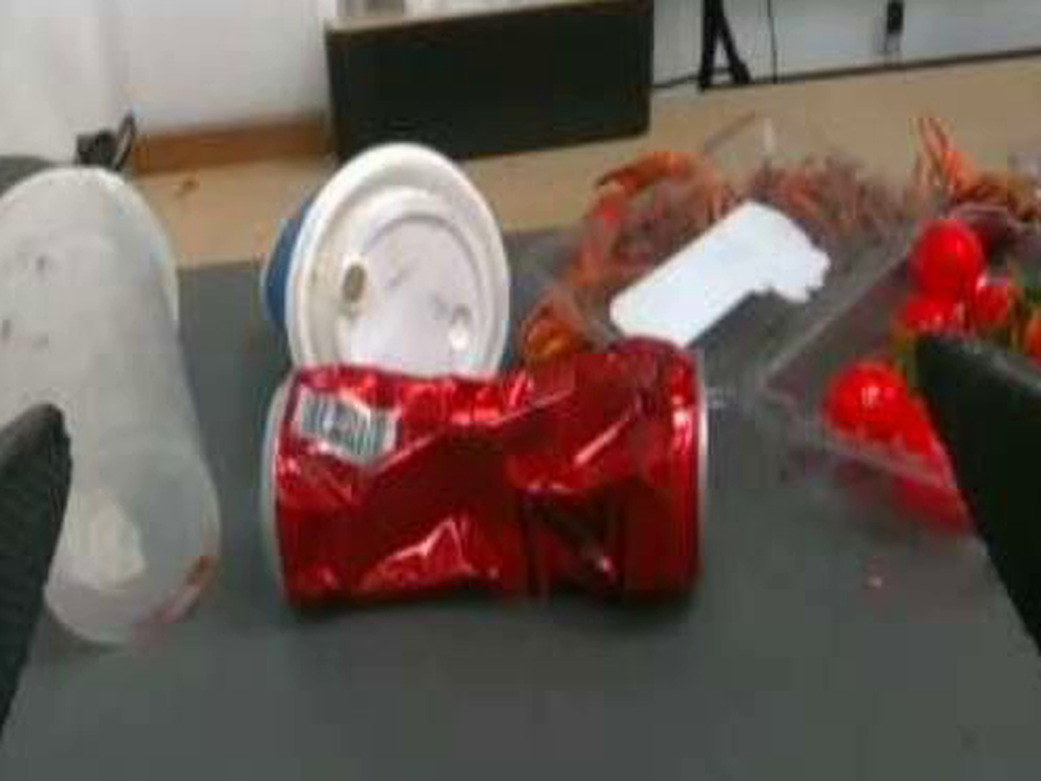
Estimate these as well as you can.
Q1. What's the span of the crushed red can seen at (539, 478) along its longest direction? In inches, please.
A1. 5.1in

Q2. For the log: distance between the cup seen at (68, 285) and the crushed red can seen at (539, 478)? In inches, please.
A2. 6.9in

